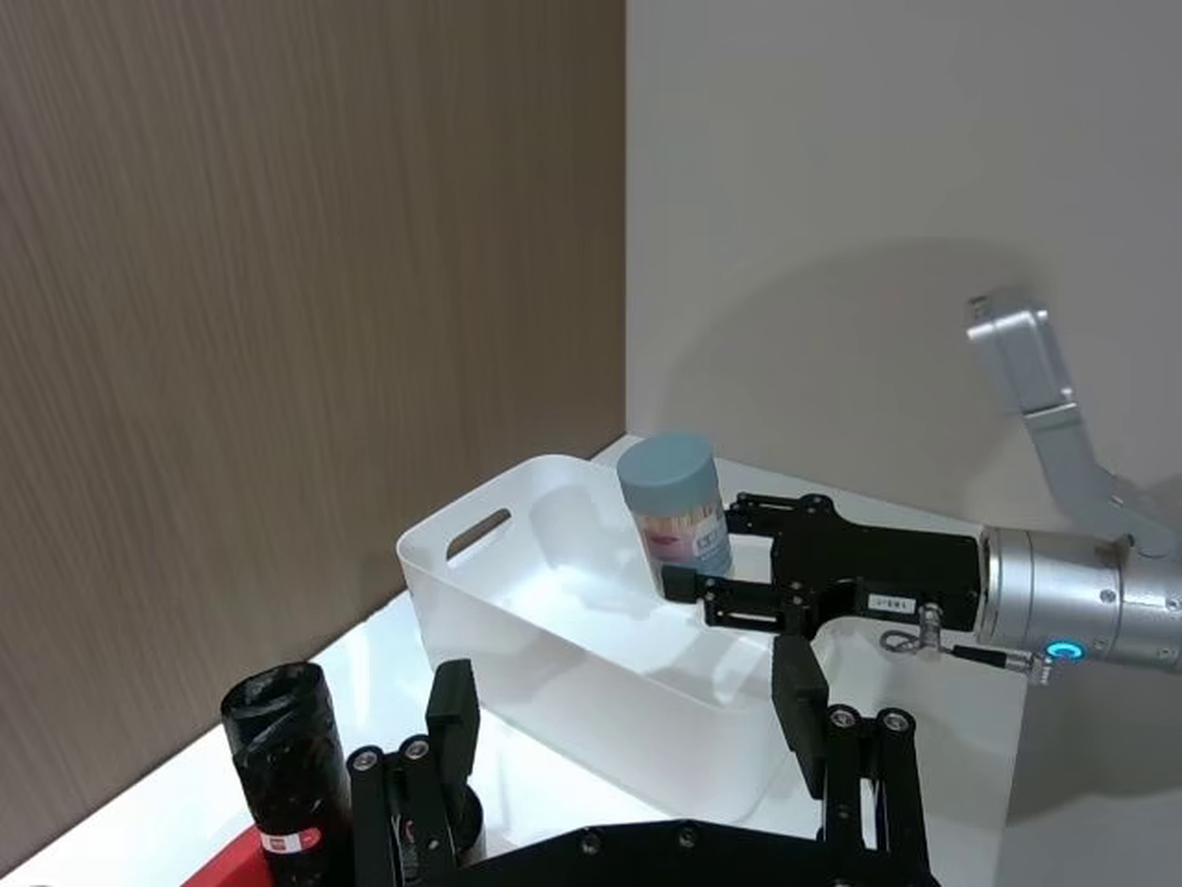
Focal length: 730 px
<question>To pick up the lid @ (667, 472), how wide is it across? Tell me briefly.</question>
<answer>Around 4.7 centimetres across.</answer>
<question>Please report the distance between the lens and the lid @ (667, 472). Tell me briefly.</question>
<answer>I'd say 35.5 centimetres.</answer>
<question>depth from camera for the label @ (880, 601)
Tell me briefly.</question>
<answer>The label @ (880, 601) sits about 34.8 centimetres away.</answer>
